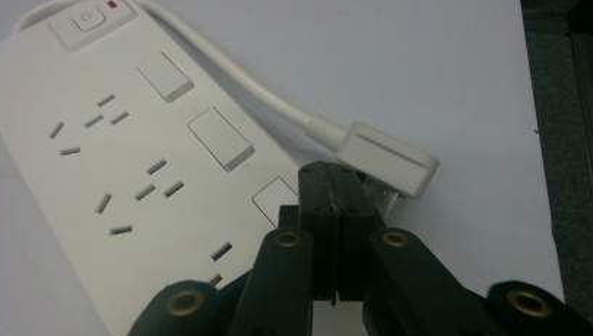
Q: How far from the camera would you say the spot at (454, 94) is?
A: Somewhere near 17.0 cm.
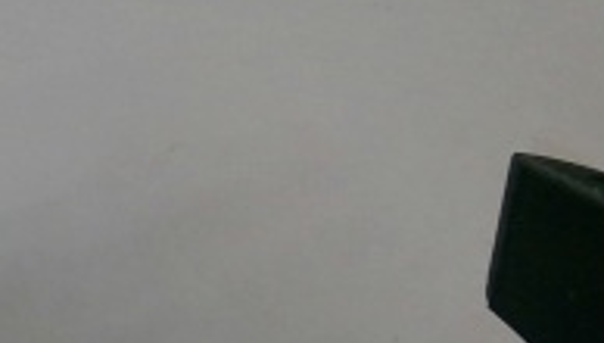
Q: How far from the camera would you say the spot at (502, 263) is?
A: Somewhere near 10.7 cm.
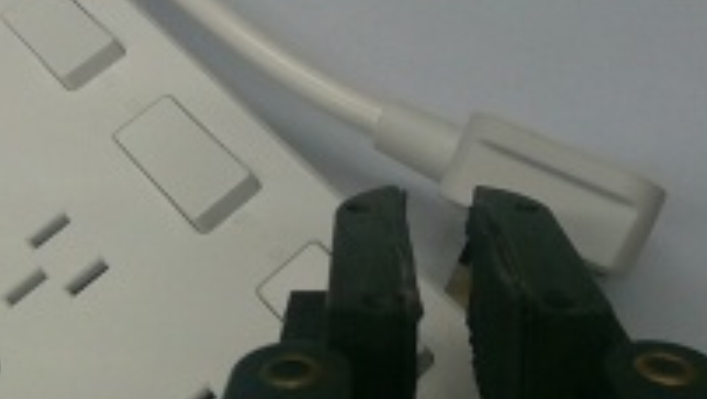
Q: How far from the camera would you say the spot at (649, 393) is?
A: Somewhere near 6.7 cm.
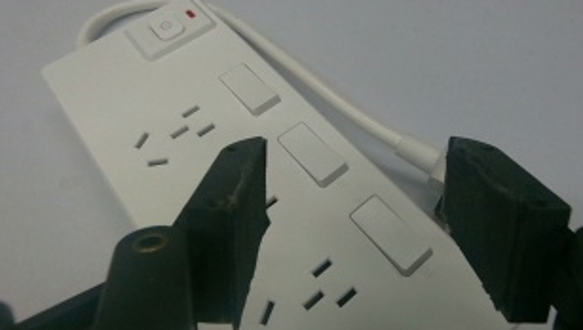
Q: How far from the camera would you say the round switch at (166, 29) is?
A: Somewhere near 20.6 cm.
